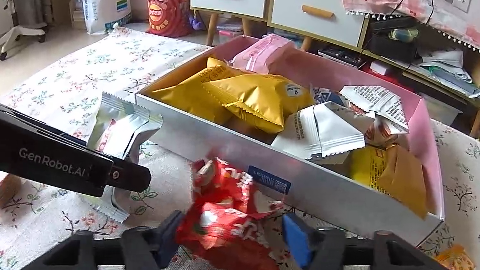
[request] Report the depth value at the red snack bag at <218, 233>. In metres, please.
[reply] Roughly 0.132 metres
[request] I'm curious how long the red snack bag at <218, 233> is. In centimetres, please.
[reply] Roughly 5.8 centimetres
